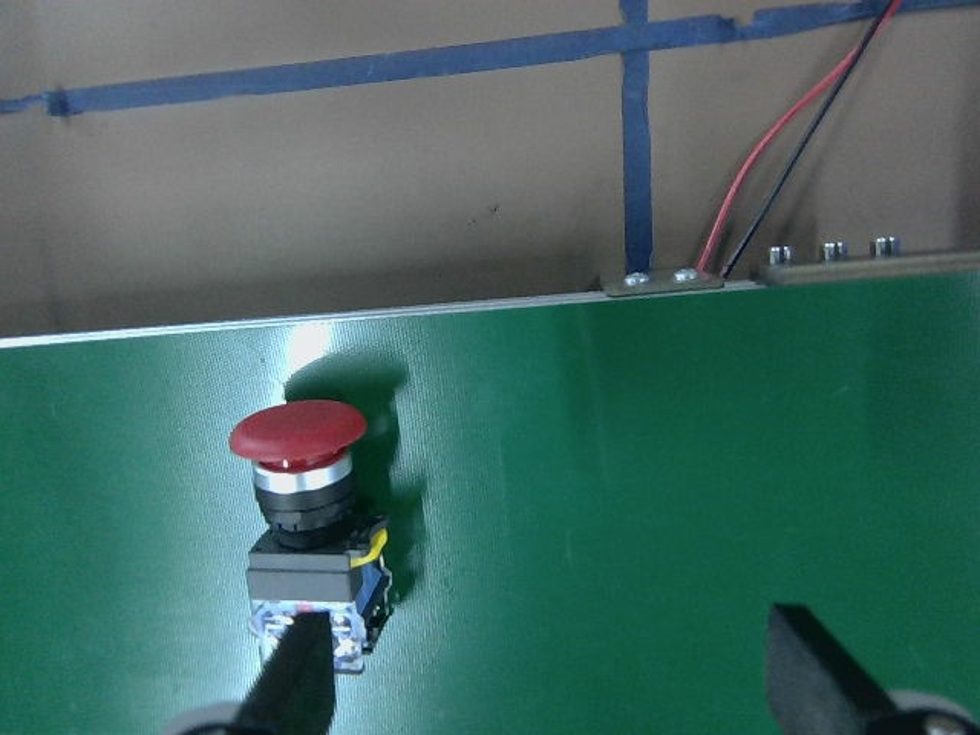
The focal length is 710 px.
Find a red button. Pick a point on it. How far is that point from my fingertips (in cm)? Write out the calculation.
Where the fingertips would meet: pixel (545, 624), depth ≈ 16.0 cm
Red button: pixel (300, 435), depth ≈ 20.7 cm
Forward = object depth − fingertip depth = 20.7 − 16.0 = 4.7 cm
Right of the fingertips ≈ -6.8 cm
Down from the fingertips ≈ -3.8 cm
Distance = √(forward² + right² + down²) = √(4.7² + (-6.8)² + (-3.8)²) = 9.1 cm
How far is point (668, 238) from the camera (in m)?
0.27
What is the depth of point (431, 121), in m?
0.28
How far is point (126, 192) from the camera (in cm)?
29.9
